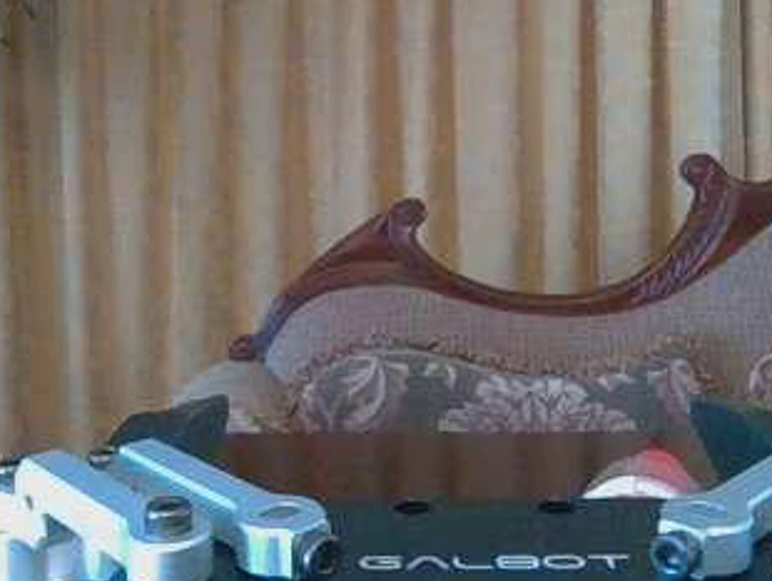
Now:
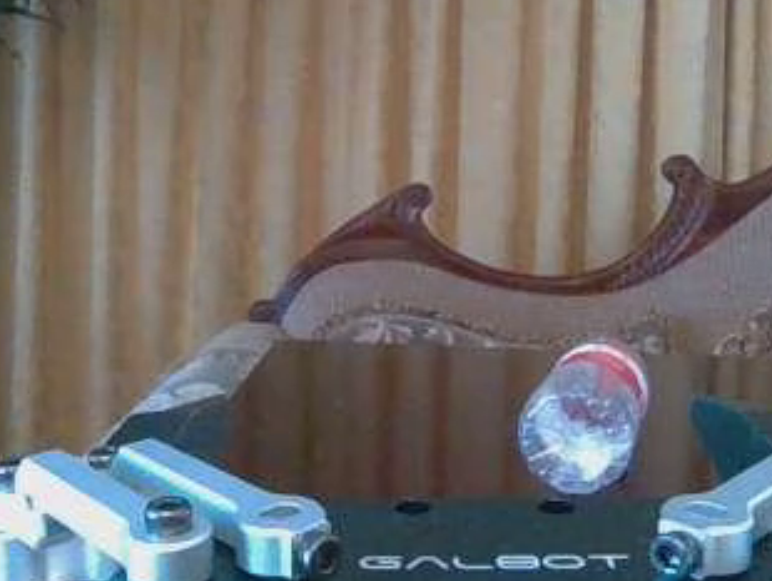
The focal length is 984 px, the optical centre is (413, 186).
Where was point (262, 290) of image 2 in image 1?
[249, 322]
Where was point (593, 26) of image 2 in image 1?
[596, 15]
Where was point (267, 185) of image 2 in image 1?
[250, 205]
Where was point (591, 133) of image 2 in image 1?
[599, 132]
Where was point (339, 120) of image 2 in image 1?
[325, 131]
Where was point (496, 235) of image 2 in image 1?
[501, 252]
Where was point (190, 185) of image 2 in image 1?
[167, 208]
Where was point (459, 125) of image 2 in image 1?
[455, 130]
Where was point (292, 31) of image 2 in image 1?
[269, 36]
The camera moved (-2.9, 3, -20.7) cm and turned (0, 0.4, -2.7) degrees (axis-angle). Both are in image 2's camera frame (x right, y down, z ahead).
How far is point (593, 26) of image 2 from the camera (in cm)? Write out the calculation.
Match in image 1: (596, 15)
Lens distortion: small
With the camera's turn undone = (596, 15) rotated by (0, -0.4, 2.7) degrees = (597, 24)
Shift in x = 597 - 593 = 4 px, too small to triangulate
Estimated depth: about 254.4 cm
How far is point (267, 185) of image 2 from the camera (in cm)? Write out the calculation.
Match in image 1: (250, 205)
Lens distortion: small
With the camera's turn undone = (250, 205) rotated by (0, -0.4, 2.7) degrees = (242, 197)
Shift in x = 242 - 267 = -25 px
Pixels from centre = 242 - 413 = -171 px
Depth = (focal length * move right - pixels from centre * move ahead) / shift = (984 * (-2.9) - (-171) * (-20.7)) / (-25) = (-2853.6 - 3539.7) / (-25) = -6393.3 / (-25) = 255.7 cm
